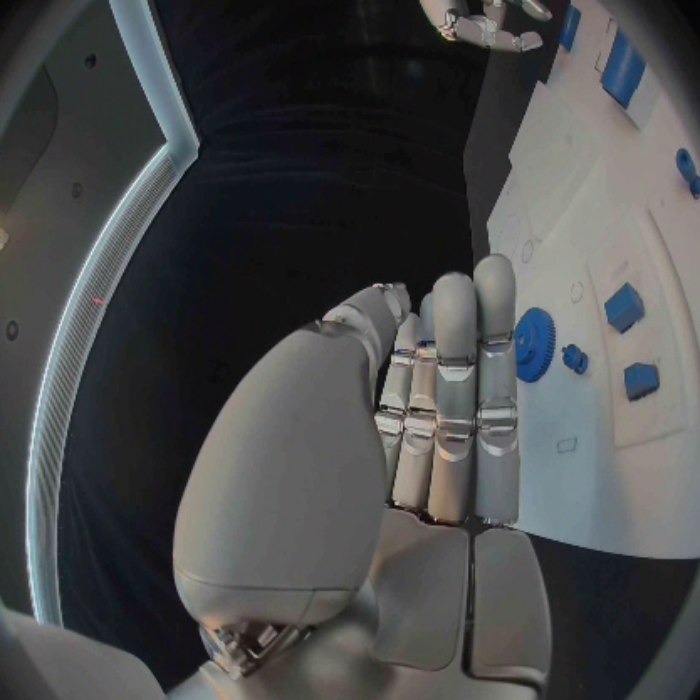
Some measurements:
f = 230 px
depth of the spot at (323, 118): 1.014 m.
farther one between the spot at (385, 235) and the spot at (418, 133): The spot at (418, 133).
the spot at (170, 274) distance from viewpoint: 0.822 m.
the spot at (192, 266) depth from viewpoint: 0.823 m.
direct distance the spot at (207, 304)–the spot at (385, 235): 0.698 m.
